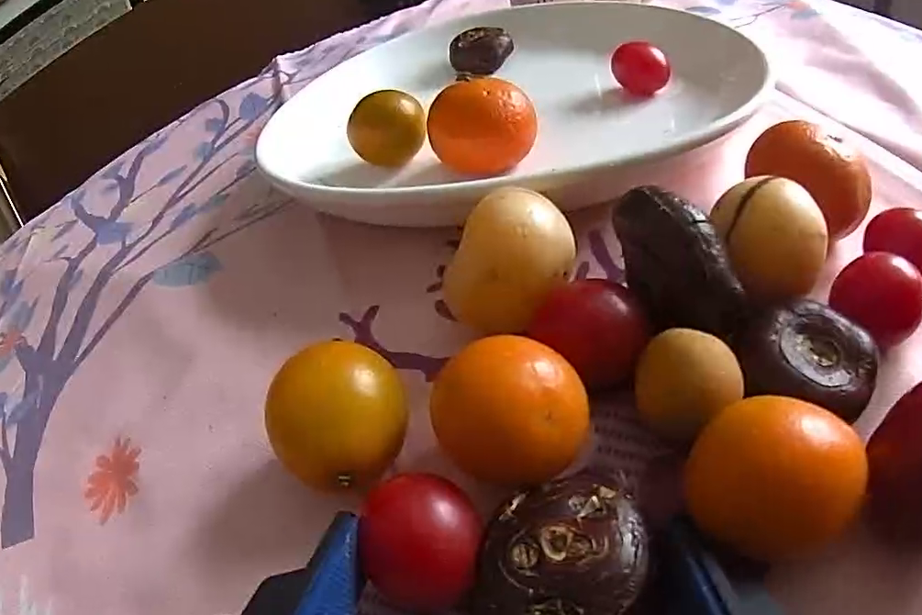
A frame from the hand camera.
Question: From the camera's spot, on which side of the cherry tomato at (419, 531) should I tell someone to look for the dark brown fruit at (802, 349), left or right?
Answer: right

Question: For a person facing the camera, which one is on their right, the cherry tomato at (419, 531) or the dark brown fruit at (802, 349)?
Answer: the cherry tomato

